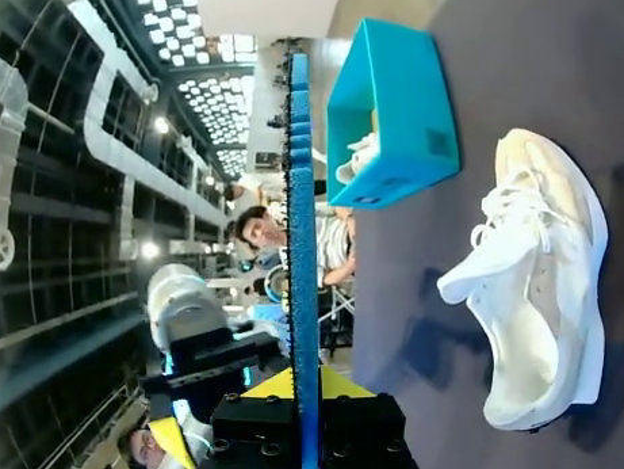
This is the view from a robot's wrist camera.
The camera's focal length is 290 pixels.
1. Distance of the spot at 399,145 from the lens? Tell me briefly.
The spot at 399,145 appears at a camera distance of 38.0 cm.
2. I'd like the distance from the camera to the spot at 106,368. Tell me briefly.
Measured from the camera, the spot at 106,368 is 476.3 cm away.
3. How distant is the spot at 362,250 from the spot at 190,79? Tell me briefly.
The distance of the spot at 190,79 from the spot at 362,250 is about 791.1 cm.
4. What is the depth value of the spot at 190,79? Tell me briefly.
From the viewpoint of this photo, the spot at 190,79 is 649.6 cm away.
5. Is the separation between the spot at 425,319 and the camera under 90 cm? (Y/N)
Y
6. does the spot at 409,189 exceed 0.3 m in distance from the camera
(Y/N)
Y
